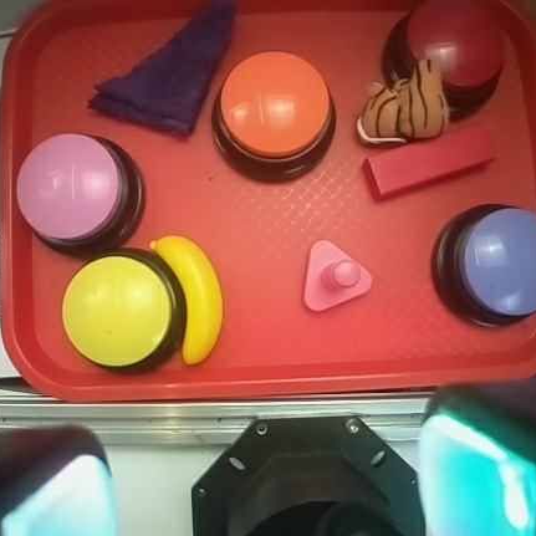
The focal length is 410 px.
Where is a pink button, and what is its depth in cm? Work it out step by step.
Position in the image: (73, 188)
Edge pixels: (16, 187), (129, 193)
Size in the image = sqrt((129 - 16)^2 + (193 - 187)^2) = 113 px
Physical size: about 7.4 cm
Distance = focal length * physical size / size in the image = 410 * 7.4 / 113 = 26.8 cm
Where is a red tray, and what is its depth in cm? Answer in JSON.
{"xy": [266, 218], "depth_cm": 29.4}
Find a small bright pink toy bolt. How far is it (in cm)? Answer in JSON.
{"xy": [335, 275], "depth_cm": 24.0}
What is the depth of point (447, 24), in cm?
26.5
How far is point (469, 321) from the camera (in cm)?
29.3
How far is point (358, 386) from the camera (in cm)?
28.1
